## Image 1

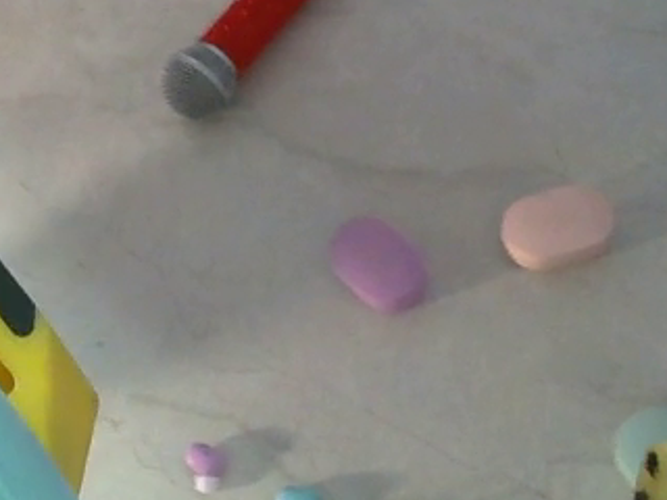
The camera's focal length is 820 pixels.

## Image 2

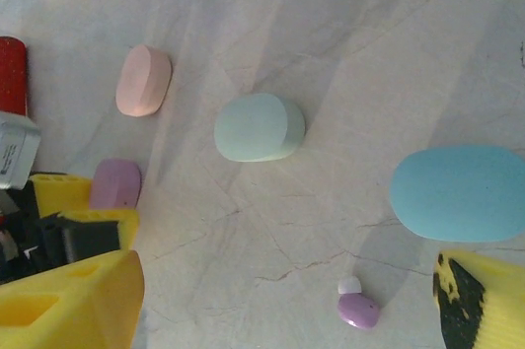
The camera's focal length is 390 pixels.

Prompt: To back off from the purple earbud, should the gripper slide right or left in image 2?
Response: left

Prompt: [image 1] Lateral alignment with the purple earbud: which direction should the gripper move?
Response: left

